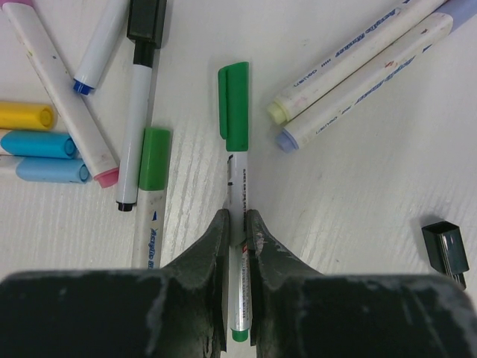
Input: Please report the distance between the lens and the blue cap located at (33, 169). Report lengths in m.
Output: 0.139 meters
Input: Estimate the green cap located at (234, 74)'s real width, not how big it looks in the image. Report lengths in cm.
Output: 1.3 centimeters
